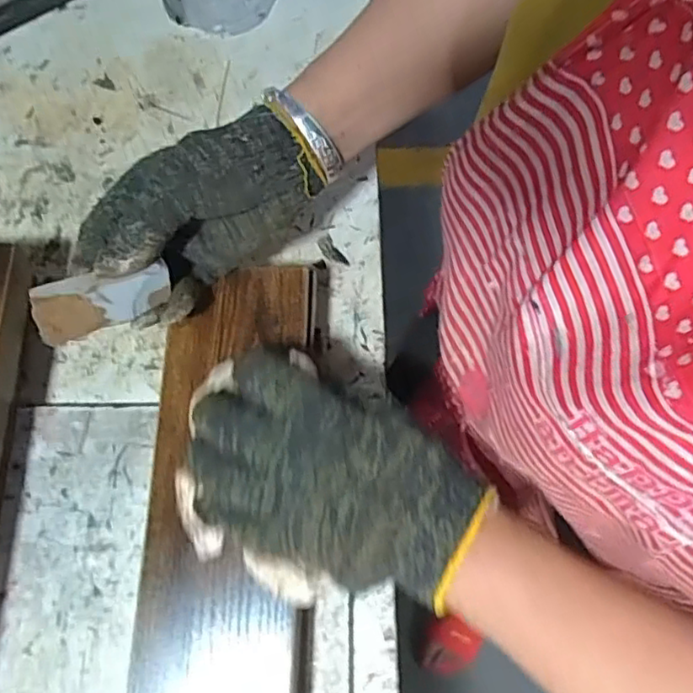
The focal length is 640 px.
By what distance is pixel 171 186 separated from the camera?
1.078 feet

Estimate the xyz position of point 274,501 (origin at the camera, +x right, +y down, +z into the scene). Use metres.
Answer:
(-0.035, 0.076, 0.318)

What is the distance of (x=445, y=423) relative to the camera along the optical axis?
1.493ft

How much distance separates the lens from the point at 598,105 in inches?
8.57

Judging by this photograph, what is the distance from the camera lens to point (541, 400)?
0.227 m

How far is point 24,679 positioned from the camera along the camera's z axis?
388 millimetres

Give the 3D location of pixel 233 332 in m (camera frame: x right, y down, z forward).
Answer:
(-0.070, -0.009, 0.395)

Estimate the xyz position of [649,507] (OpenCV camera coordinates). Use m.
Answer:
(0.097, 0.051, 0.207)

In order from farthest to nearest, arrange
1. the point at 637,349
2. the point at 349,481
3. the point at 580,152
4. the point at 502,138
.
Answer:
the point at 349,481 → the point at 502,138 → the point at 580,152 → the point at 637,349

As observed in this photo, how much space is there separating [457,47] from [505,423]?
225 mm

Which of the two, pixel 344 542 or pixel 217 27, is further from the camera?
pixel 217 27

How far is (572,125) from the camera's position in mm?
228

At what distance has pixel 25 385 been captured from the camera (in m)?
0.449

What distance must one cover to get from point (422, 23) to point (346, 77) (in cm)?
5.1

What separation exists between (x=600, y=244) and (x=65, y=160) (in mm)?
441

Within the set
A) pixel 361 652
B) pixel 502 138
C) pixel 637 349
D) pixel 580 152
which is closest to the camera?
pixel 637 349

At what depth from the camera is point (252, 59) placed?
52.2 cm

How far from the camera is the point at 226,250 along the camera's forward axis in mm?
378

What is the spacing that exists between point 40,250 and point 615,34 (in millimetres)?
427

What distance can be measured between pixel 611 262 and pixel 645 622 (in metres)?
0.153

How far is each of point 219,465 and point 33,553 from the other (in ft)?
0.558

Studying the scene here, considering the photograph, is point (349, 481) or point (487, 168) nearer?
point (487, 168)
